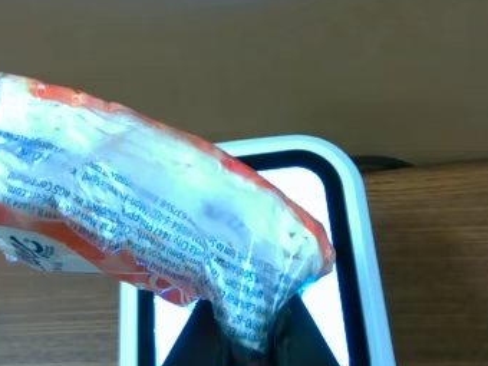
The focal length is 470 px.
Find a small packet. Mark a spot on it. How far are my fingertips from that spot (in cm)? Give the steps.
Where the fingertips would meet: at (251, 304), depth ≈ 9.5 cm
Small packet: at (99, 193), depth ≈ 8.3 cm
Forward = object depth − fingertip depth = 8.3 − 9.5 = -1.2 cm
Right of the fingertips ≈ -2.7 cm
Down from the fingertips ≈ -2.4 cm
Distance = √(forward² + right² + down²) = √((-1.2)² + (-2.7)² + (-2.4)²) = 3.8 cm
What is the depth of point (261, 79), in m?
0.22
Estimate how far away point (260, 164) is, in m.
0.18
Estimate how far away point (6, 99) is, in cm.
8.9
